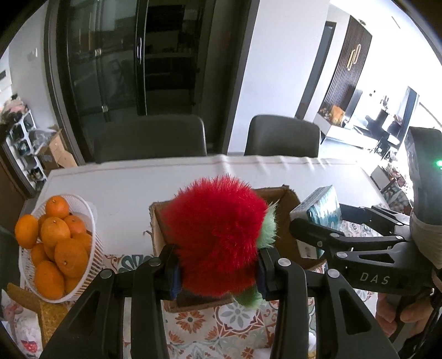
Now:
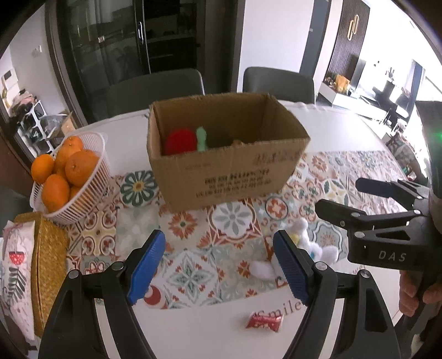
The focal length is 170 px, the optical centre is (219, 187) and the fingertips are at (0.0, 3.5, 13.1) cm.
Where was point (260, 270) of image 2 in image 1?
[263, 357]
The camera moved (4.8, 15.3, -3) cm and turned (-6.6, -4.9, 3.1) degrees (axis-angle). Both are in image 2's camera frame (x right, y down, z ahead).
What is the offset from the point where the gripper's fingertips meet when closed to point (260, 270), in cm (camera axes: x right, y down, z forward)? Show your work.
Match in image 1: (263, 357)
Lens distortion: too large to triangulate
Depth ≈ 23.6 cm
Right of the camera ≈ 6.5 cm
Down from the camera ≈ 12.9 cm
From the fingertips = (right, down, depth) − fingertips = (6.5, 12.9, 23.6) − (0.0, 3.5, 13.1) = (6.5, 9.4, 10.5) cm
Would the fingertips close on that exact spot? no
